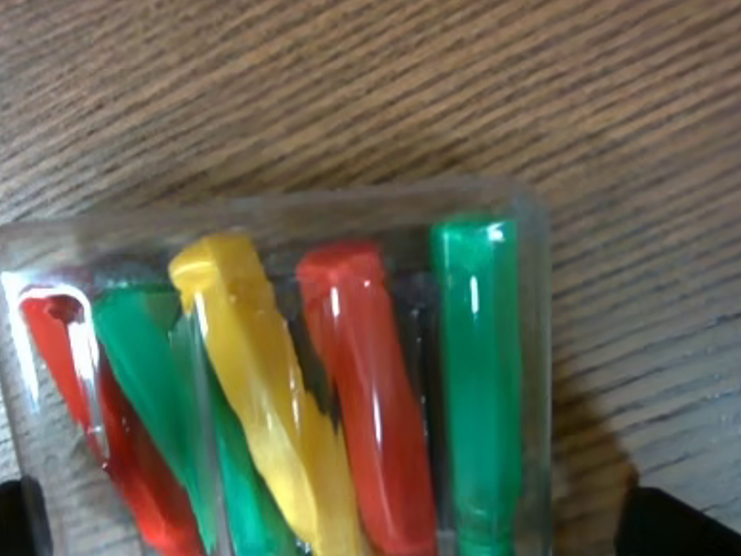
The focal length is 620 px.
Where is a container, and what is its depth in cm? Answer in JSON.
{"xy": [272, 354], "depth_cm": 7.5}
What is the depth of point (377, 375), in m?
0.076
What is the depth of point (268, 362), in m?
0.075
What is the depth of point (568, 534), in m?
0.099
